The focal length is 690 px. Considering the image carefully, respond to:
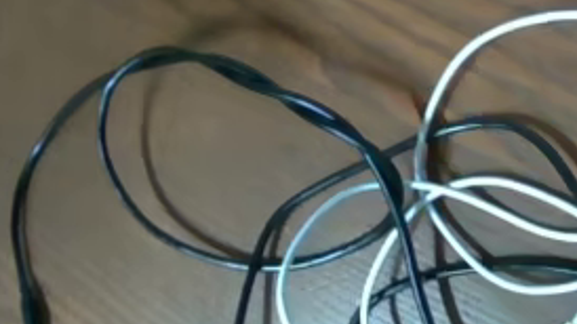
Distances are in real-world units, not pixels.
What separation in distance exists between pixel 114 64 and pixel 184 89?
4.9 centimetres

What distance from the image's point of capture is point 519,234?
26.6cm

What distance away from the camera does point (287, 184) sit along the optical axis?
31.9 cm

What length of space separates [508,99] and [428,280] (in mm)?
82

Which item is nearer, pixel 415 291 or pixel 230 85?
pixel 415 291

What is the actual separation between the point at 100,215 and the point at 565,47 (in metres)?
0.247

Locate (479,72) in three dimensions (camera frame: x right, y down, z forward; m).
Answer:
(0.079, -0.037, 0.280)

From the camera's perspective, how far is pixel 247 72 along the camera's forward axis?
0.334m

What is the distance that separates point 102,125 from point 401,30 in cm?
16.8

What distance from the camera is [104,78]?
380 mm

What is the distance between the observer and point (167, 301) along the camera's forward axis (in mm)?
347

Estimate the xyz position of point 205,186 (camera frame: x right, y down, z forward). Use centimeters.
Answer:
(-4.0, 1.2, 34.1)

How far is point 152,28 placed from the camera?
1.202 feet

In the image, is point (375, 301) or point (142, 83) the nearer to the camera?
point (375, 301)

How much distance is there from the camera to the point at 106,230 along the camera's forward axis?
370 millimetres

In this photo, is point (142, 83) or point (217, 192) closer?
point (217, 192)

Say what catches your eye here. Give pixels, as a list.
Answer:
- white cable (567,19)

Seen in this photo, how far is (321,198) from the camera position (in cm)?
31.0
